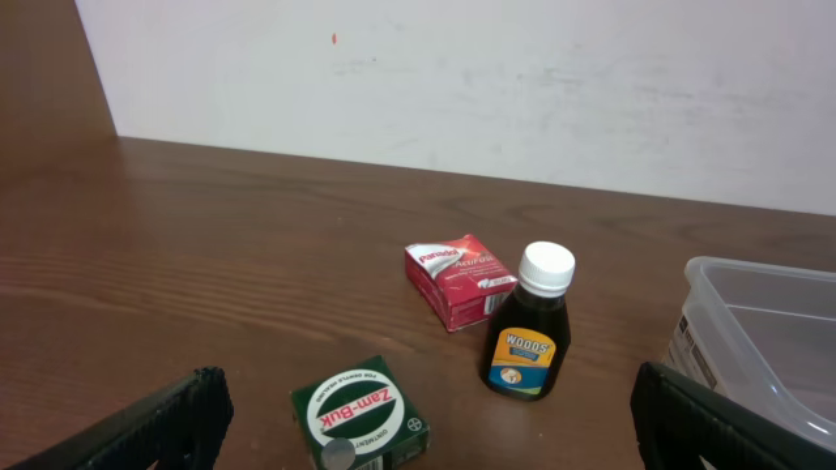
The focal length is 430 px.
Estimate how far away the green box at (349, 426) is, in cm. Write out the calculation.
Real size ≈ 6.1 cm
Opposite edges: (309, 444), (410, 401)
Size in pixels = √((410 − 309)² + (444 − 401)²) = 110 px
Distance from the camera = focal length × real size ÷ size in pixels = 430 × 6.1 ÷ 110 = 23.8 cm
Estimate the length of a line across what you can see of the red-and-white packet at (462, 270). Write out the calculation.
Real size ≈ 6.9 cm
Opposite edges: (425, 298), (487, 252)
Size in pixels = √((487 − 425)² + (298 − 252)²) = 77 px
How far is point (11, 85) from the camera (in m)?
0.50
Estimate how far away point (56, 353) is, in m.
0.30
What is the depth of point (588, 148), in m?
0.57
